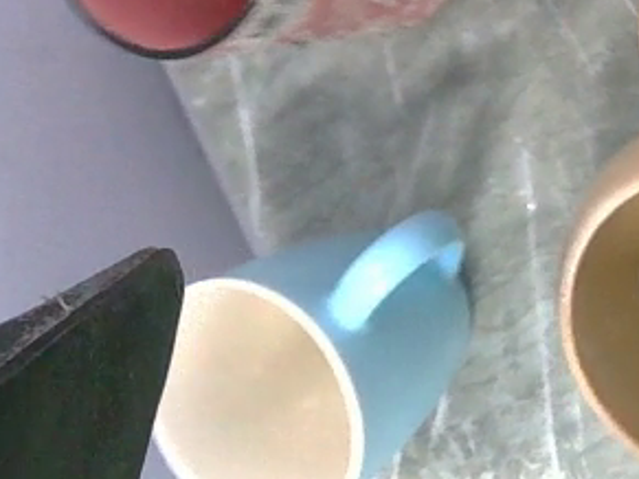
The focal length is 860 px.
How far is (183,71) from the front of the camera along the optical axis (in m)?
0.39

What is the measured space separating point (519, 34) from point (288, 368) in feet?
0.48

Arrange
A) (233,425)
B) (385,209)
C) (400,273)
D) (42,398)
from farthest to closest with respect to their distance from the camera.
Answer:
1. (385,209)
2. (233,425)
3. (400,273)
4. (42,398)

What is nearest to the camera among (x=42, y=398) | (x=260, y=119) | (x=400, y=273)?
(x=42, y=398)

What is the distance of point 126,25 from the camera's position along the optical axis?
0.795 ft

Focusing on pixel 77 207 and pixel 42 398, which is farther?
pixel 77 207

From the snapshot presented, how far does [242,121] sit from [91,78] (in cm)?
8.0

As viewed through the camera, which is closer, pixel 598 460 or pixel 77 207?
pixel 598 460

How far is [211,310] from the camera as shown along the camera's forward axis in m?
0.29

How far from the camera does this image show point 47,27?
0.40 metres

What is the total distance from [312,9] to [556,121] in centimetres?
10.8

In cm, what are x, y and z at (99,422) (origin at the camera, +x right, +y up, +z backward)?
(-2.9, -2.4, -12.2)

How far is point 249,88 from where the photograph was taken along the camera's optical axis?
36.9 cm

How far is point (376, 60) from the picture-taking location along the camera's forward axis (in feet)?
1.08

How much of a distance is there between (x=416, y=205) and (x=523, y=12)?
0.09m

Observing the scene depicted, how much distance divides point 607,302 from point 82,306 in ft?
0.51

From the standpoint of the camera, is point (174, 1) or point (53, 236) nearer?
point (174, 1)

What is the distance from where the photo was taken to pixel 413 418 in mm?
287

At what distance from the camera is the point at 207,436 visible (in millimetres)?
297

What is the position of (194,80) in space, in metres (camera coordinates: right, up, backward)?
(-0.055, 0.071, -0.385)

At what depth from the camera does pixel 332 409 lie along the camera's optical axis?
1.045 feet

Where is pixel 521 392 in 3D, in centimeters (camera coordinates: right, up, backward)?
(7.8, -5.9, -33.2)

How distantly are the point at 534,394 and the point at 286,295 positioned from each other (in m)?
0.13
